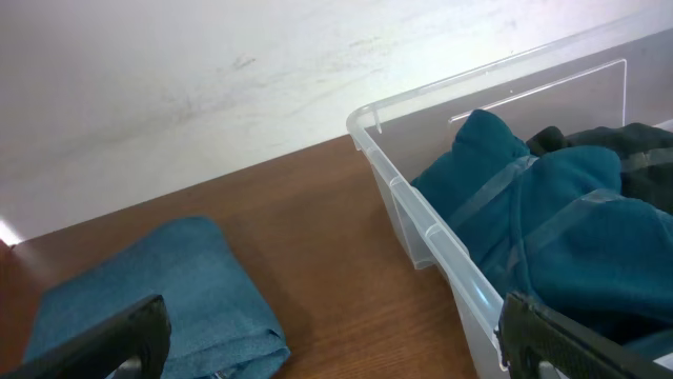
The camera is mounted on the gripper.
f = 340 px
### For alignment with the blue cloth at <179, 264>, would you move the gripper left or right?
Left.

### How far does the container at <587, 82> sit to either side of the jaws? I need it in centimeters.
Right by 24.7 centimetres.

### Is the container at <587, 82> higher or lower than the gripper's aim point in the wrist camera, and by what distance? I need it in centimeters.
Up by 2.0 centimetres.

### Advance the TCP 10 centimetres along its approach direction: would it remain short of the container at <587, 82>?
Yes.

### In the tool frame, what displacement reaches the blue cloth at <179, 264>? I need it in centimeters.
Left by 15.4 centimetres, down by 13.9 centimetres, forward by 19.4 centimetres.

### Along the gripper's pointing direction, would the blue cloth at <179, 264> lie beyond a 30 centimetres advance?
No.

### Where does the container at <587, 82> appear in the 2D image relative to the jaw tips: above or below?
Above.

